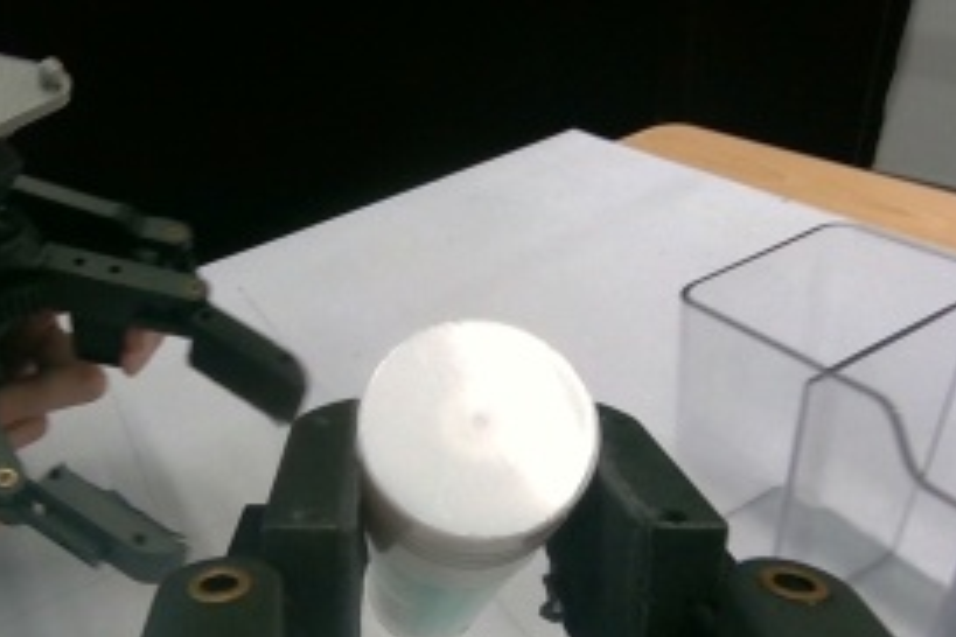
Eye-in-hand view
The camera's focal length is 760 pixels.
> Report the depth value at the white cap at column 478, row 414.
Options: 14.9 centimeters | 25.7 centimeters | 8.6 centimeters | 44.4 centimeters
8.6 centimeters
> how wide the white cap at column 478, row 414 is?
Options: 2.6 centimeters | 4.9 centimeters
2.6 centimeters
